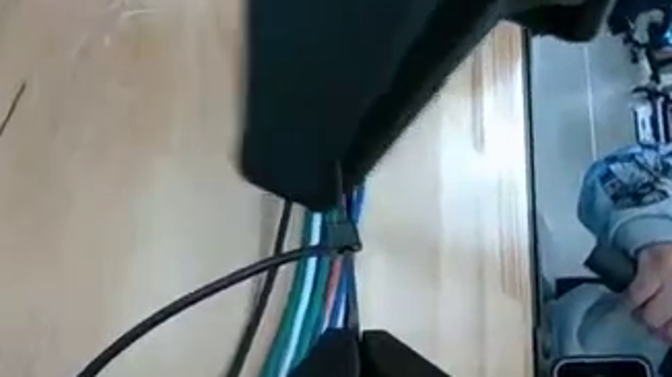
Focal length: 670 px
Prompt: Please tell me the depth of pixel (464, 229) as seen from the camera. Measure in centimetres.
Response: 29.7 centimetres

Prompt: Pixel (539, 204) to pixel (207, 13), how far (centimetres)?
Response: 27.1 centimetres

Prompt: In this picture, how far from the camera is pixel (89, 87) (centimetres)?
Response: 14.1 centimetres

Prompt: For pixel (516, 221) and pixel (411, 178), which is farther from the camera?
Response: pixel (516, 221)

